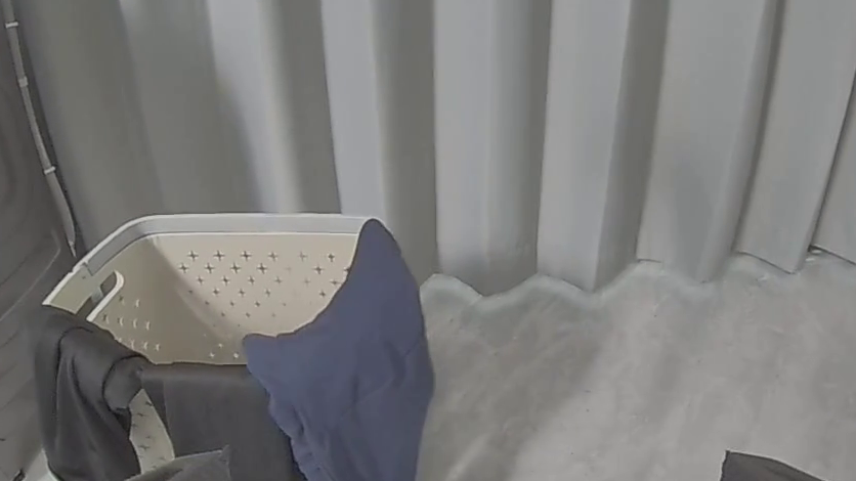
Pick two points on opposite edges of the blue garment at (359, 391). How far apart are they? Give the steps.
Actual size ≈ 14.5 cm
Edge pixels: (283, 430), (430, 356)
Size in the image = √((430 − 283)² + (430 − 356)²) = 165 px
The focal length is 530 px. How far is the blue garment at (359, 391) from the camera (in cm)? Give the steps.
Depth = focal length × actual size ÷ size in the image = 530 × 14.5 ÷ 165 = 46.6 cm
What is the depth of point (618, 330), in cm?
98.5
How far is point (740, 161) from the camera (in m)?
0.96
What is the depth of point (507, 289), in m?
1.08
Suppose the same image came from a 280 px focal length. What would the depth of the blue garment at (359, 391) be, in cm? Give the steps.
Depth = focal length × actual size ÷ size in the image = 280 × 14.5 ÷ 165 = 24.6 cm
